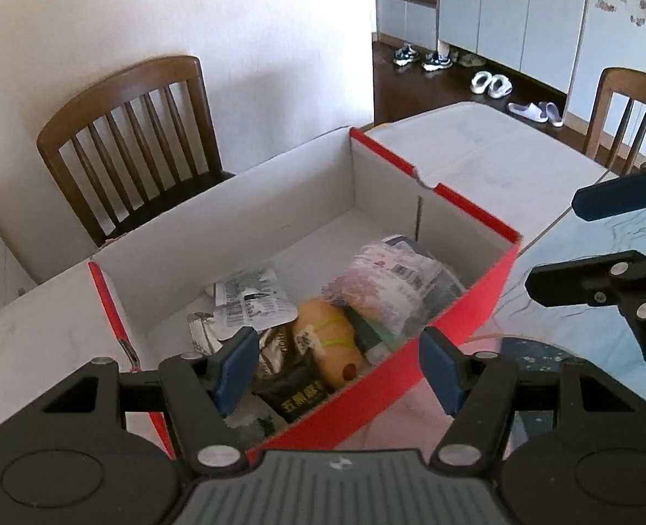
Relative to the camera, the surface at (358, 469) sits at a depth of 5.8 cm.
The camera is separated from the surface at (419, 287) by 29.1 cm.
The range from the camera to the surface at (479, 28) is 201.8 cm.
